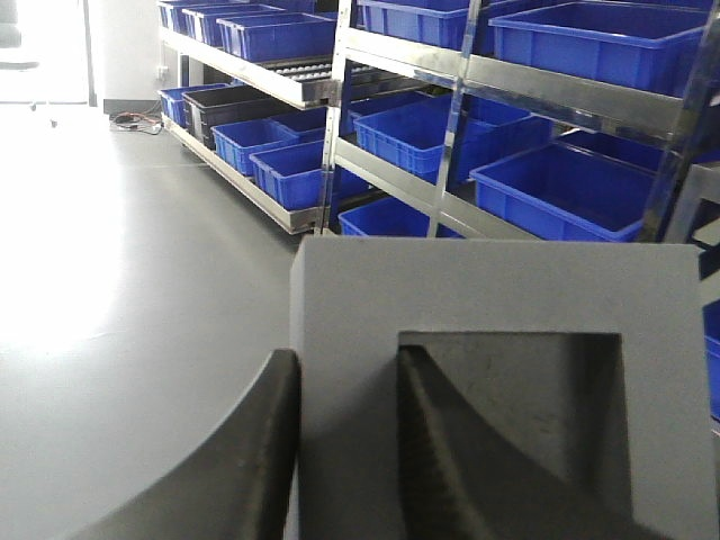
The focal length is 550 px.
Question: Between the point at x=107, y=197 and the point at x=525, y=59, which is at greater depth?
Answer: The point at x=107, y=197

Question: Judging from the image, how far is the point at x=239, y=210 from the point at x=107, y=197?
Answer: ~0.67 m

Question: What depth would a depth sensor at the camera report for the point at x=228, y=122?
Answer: ~3.06 m

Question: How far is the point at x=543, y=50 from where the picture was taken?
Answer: ~1.34 m

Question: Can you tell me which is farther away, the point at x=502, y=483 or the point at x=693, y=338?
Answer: The point at x=693, y=338

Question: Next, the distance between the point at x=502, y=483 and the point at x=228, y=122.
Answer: ~3.14 m

